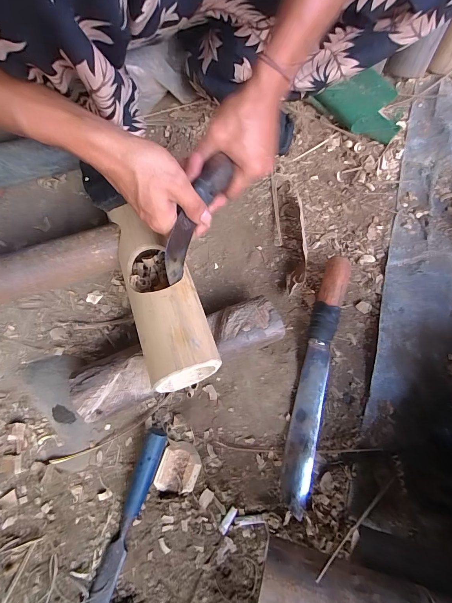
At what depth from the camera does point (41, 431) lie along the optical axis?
38.5 centimetres

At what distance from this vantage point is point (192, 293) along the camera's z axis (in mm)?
346

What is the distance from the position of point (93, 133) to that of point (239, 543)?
462 millimetres

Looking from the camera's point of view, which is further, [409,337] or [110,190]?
[409,337]

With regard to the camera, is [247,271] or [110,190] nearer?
[110,190]

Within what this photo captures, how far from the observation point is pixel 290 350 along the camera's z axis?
429 mm

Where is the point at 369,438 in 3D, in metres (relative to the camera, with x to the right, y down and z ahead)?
(0.187, 0.178, 0.382)

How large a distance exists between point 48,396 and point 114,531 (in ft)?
0.606

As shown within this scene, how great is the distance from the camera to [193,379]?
356 mm

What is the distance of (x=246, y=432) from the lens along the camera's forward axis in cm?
39.1

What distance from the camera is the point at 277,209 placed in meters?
0.516

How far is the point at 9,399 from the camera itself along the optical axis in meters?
0.400

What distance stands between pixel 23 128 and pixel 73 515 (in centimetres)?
42.6

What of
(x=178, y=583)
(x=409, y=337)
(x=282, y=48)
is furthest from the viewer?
(x=409, y=337)

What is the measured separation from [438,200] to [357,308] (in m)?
0.252

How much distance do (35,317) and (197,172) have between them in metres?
0.324

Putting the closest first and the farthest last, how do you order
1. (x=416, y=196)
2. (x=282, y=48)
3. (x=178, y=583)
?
(x=282, y=48), (x=178, y=583), (x=416, y=196)

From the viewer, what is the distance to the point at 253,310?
1.308ft

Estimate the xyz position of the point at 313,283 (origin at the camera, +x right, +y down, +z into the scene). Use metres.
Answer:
(0.140, -0.028, 0.474)

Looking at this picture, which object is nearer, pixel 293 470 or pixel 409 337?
pixel 293 470

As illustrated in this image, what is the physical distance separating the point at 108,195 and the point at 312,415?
389 millimetres

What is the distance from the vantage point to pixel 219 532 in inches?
14.01

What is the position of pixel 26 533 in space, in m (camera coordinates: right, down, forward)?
(-0.243, 0.283, 0.360)
